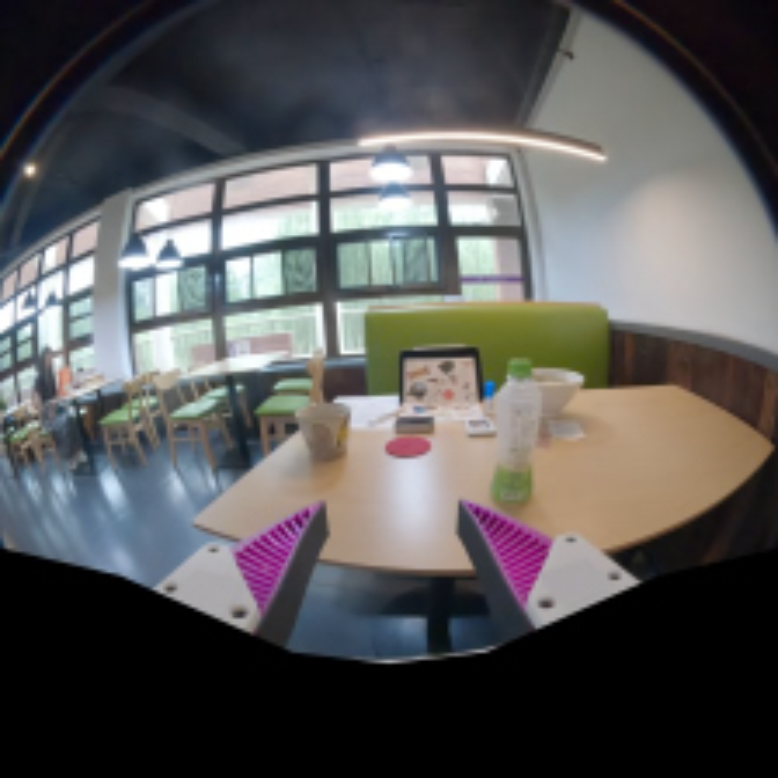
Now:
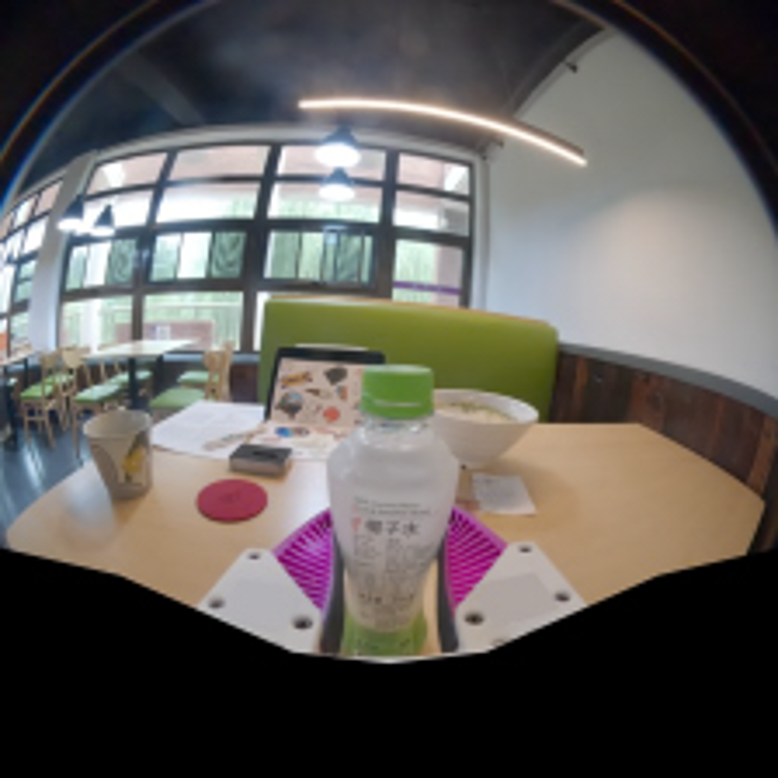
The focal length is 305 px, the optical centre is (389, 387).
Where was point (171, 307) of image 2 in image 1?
[250, 324]
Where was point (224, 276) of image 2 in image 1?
[300, 290]
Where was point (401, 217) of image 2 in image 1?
[455, 215]
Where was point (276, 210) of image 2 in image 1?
[337, 224]
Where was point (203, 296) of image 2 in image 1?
[282, 312]
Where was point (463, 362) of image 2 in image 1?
[534, 347]
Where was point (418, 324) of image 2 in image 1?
[494, 319]
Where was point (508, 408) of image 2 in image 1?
[565, 376]
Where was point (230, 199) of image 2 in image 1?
[291, 220]
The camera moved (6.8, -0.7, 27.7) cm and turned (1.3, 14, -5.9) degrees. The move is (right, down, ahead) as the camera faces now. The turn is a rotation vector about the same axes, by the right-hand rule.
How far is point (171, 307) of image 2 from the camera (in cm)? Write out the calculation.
In image 1: (250, 324)
Lens distortion: too large to triangulate
Depth by eye ≈ 259.6 cm
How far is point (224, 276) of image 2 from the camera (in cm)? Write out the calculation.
In image 1: (300, 290)
Lens distortion: too large to triangulate
Depth by eye ≈ 268.7 cm
